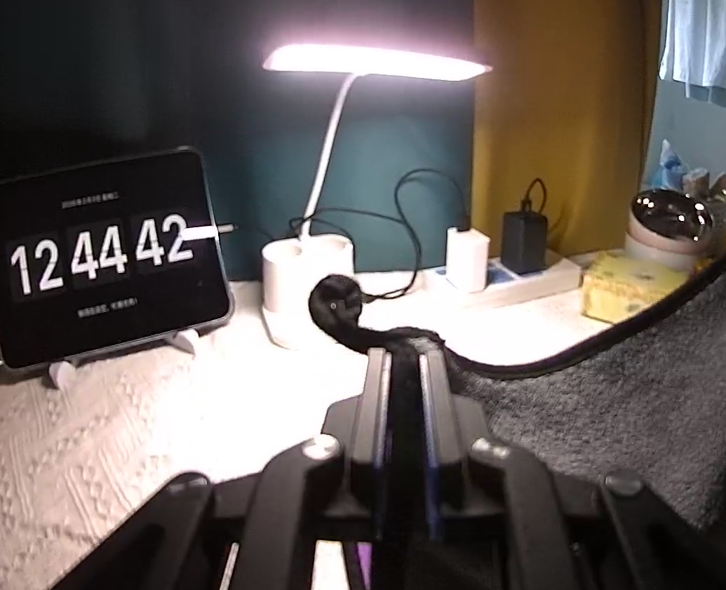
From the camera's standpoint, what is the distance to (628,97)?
0.420 m

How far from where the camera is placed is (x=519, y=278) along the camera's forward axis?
462mm

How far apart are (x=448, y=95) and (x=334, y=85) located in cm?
12.5

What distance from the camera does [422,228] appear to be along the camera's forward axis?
0.485 m

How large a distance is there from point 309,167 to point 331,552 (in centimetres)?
35.4

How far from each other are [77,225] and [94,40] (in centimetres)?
18.9

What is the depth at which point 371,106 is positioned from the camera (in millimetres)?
404

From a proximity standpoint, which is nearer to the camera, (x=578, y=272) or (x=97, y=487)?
(x=97, y=487)

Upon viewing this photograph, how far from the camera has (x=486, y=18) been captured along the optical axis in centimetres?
38.5

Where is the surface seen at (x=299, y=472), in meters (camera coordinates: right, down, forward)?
(-0.012, 0.033, 0.076)

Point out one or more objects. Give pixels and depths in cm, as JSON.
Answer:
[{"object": "white tablecloth", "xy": [75, 451], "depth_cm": 25.2}]

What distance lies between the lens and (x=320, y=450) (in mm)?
82

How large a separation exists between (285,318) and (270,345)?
35mm

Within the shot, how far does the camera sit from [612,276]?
0.401 metres

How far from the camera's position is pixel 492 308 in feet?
1.469

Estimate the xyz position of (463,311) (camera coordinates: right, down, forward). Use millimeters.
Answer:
(105, 18, 443)

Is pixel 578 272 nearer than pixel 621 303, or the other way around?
pixel 621 303

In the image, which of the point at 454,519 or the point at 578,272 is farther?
the point at 578,272
